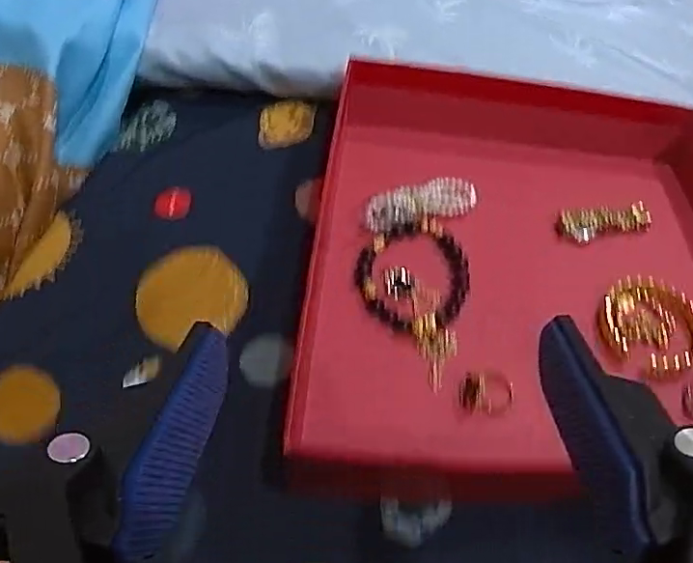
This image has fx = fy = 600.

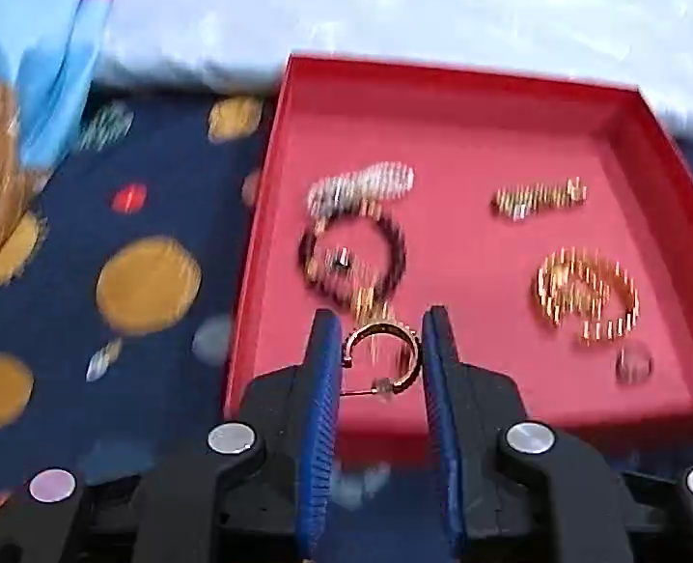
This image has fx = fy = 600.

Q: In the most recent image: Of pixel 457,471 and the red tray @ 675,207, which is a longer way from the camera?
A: the red tray @ 675,207
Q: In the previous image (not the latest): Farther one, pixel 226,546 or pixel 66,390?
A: pixel 66,390
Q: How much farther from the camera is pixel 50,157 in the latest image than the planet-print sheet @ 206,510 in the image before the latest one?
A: 5.2 inches
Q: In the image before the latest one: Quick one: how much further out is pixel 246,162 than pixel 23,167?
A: about 2.0 inches
